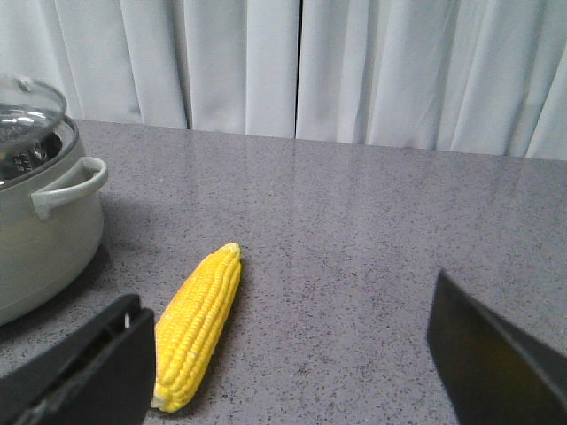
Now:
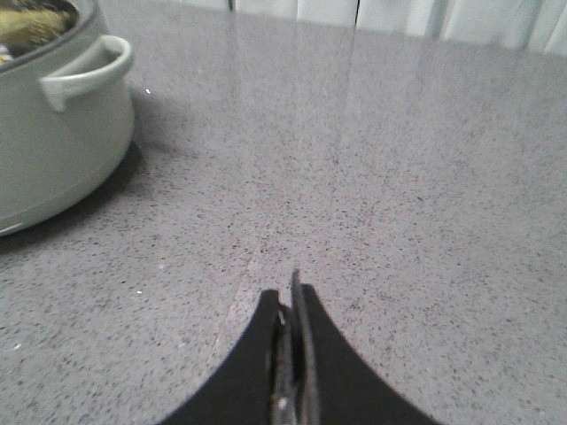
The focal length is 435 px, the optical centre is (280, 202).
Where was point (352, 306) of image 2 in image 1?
[299, 371]
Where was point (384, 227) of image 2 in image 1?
[324, 300]
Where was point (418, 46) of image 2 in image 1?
[348, 151]
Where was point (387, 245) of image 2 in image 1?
[328, 315]
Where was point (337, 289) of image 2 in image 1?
[286, 357]
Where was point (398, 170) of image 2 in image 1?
[334, 252]
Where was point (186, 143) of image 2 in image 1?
[149, 241]
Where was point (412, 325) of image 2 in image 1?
[351, 382]
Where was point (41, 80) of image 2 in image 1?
[31, 195]
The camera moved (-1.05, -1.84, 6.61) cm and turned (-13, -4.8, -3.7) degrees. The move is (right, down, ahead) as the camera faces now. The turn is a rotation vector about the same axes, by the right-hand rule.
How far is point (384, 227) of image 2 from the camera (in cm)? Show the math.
In image 1: (324, 300)
Lens distortion: small
With the camera's turn undone = (324, 300) rotated by (13, 4.8, 3.7) degrees = (357, 204)
Disparity in x = 357 − 384 = -27 px
Pixels from centre = 357 − 280 = 77 px
Depth = (focal length × move right − pixels from centre × move ahead) / disparity = (435 × (-1.05) − 77 × 6.61) / (-27) = (-456.75 − 508.97) / (-27) = -965.72 / (-27) = 35.8 cm
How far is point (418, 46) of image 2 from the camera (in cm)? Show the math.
In image 1: (348, 151)
Lens distortion: small
With the camera's turn undone = (348, 151) rotated by (13, 4.8, 3.7) degrees = (398, 51)
Disparity in x = 398 − 418 = -20 px
Pixels from centre = 398 − 280 = 118 px
Depth = (focal length × move right − pixels from centre × move ahead) / disparity = (435 × (-1.05) − 118 × 6.61) / (-20) = (-456.75 − 779.98) / (-20) = -1236.73 / (-20) = 61.8 cm
